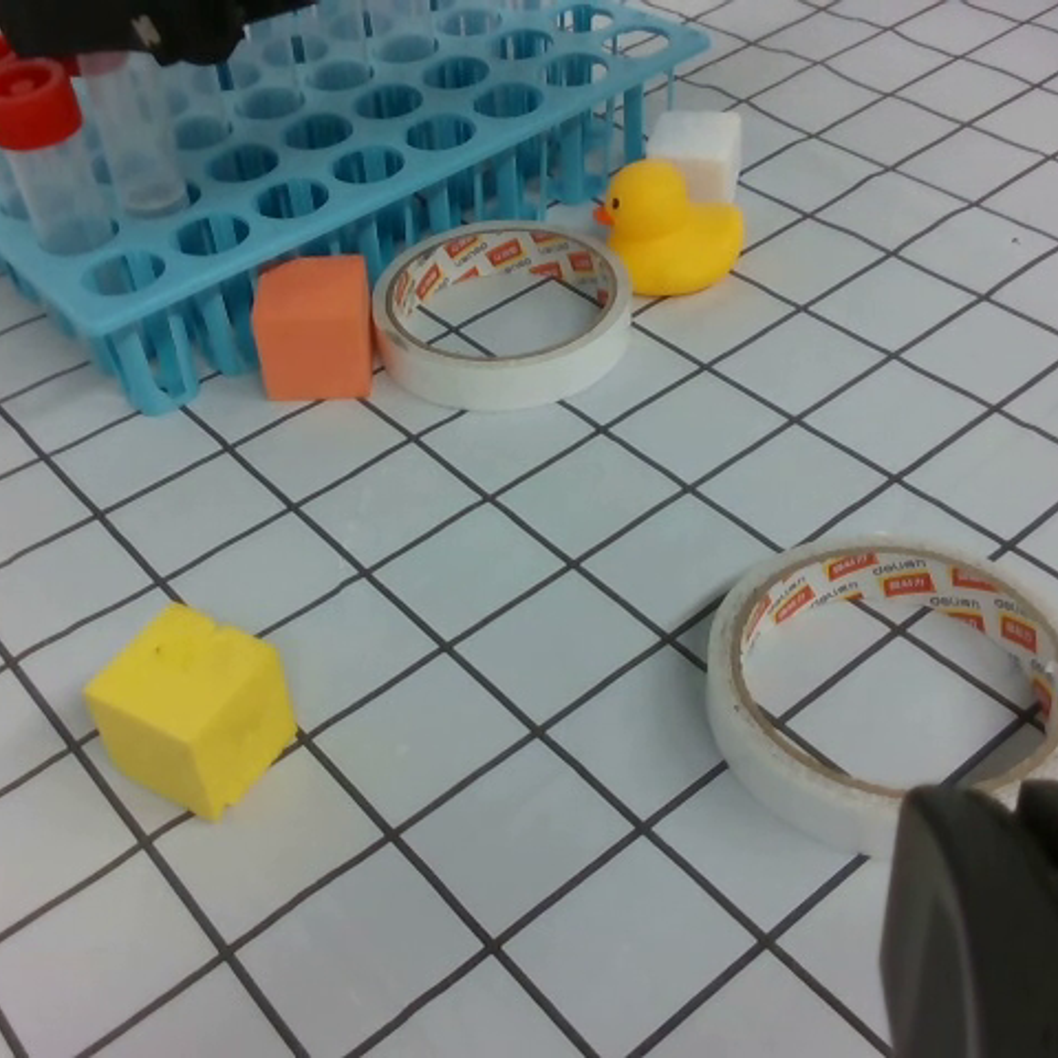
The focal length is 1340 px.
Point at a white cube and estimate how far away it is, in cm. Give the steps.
Location: (702, 142)
Edge pixels: (649, 156), (739, 156)
Size in the image = 739 - 649 = 90 px
True size ~ 3.4 cm
Distance from the camera = focal length * true size / size in the image = 1340 * 3.4 / 90 = 50.6 cm
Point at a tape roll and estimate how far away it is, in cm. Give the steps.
Location: (450, 380)
Edge pixels: (373, 315), (629, 315)
Size in the image = 629 - 373 = 256 px
True size ~ 8.8 cm
Distance from the camera = focal length * true size / size in the image = 1340 * 8.8 / 256 = 46.1 cm
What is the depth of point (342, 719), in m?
0.358
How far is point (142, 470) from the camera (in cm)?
44.0
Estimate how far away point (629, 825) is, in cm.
32.9
